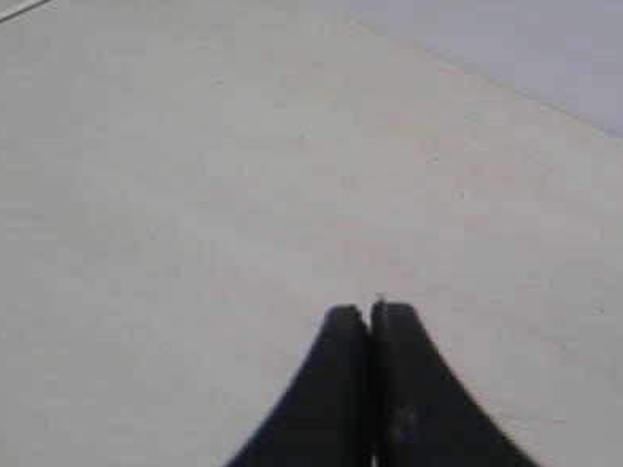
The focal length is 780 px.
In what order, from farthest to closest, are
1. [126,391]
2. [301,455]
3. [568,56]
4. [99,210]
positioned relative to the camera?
[568,56] → [99,210] → [126,391] → [301,455]

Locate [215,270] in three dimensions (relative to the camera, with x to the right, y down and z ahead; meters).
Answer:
(-0.047, 0.018, 0.394)

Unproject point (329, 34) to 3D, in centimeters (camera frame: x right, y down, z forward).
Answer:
(1.5, -16.3, 62.8)

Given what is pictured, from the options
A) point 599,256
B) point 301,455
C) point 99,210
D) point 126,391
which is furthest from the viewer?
point 599,256

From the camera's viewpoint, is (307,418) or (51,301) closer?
(307,418)

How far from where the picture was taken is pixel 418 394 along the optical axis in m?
0.09

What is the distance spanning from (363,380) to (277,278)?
0.31 meters

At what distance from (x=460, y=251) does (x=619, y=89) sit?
0.801 feet

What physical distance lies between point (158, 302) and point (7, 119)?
150 mm

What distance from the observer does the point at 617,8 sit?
0.56 metres

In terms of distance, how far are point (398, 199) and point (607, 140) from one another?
244 millimetres

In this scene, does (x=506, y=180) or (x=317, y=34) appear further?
(x=317, y=34)

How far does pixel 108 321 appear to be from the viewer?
354 mm

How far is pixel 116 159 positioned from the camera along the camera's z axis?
436mm

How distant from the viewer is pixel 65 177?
41.5 centimetres

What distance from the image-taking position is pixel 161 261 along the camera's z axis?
1.275 ft

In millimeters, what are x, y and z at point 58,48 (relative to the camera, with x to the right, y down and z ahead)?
(-161, -118, 502)

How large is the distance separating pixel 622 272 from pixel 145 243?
0.29 meters

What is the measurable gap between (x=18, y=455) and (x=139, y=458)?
4.2 cm

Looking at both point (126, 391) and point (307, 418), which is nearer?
point (307, 418)

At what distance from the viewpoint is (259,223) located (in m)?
0.43

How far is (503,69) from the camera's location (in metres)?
0.62

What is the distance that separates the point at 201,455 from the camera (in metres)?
0.32
